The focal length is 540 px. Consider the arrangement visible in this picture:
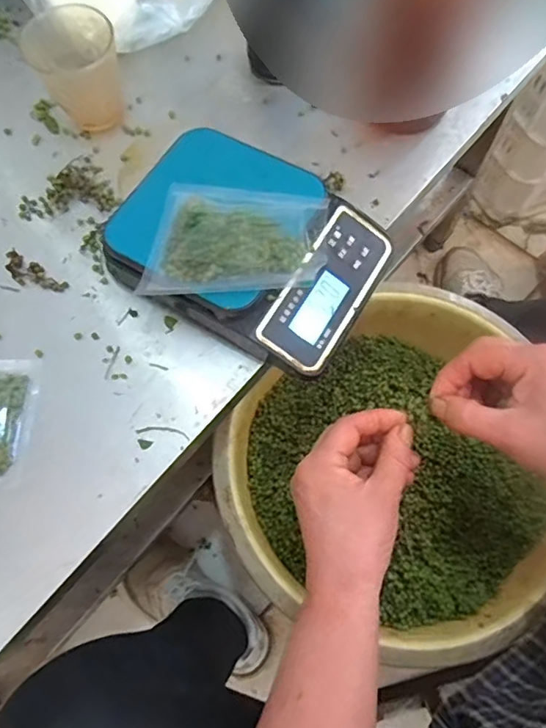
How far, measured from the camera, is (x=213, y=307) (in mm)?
417

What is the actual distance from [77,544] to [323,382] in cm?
32.9

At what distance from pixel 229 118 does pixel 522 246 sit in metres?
0.69

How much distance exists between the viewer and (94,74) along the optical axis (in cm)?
50.2

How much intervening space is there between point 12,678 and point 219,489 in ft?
1.03

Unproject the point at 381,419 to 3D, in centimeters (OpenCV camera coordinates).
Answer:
(7.5, 3.8, 37.1)

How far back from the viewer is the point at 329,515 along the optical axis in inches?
13.11

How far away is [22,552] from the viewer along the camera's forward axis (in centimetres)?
39.9

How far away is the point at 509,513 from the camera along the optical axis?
568 millimetres

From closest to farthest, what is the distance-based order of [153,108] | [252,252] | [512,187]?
[252,252], [153,108], [512,187]

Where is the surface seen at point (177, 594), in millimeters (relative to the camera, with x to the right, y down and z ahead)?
(-126, 303, 705)

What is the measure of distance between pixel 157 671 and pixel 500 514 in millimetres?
383

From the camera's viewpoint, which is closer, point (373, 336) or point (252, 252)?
point (252, 252)

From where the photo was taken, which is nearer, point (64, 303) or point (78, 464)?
point (78, 464)

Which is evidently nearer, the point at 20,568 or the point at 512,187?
the point at 20,568

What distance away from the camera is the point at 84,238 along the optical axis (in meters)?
0.50

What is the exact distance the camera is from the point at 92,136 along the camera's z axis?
0.54m

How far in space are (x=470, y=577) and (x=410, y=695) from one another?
302 mm

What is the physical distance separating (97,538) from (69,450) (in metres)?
0.07

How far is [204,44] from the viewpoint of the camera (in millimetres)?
575

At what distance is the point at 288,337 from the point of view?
0.43 m

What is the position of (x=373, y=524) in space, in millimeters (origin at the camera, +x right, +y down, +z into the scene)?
(62, 99, 334)

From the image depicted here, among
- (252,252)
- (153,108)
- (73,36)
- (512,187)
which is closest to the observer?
(252,252)
